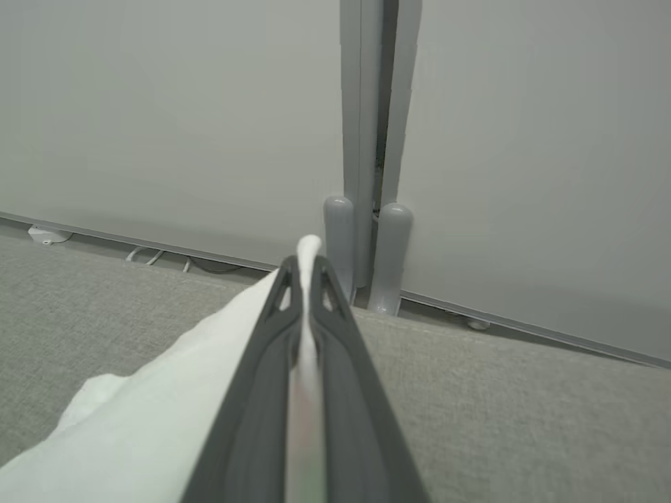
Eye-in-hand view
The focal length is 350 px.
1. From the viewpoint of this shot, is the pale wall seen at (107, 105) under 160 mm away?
No
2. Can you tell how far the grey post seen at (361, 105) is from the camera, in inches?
Its depth is about 13.4 in.
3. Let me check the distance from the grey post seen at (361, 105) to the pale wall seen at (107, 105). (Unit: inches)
12.1 in or so.
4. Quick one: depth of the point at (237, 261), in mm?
I'd estimate 537 mm.
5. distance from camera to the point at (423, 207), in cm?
40.5 cm from the camera.
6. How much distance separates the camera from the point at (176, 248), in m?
Approximately 0.548 m.
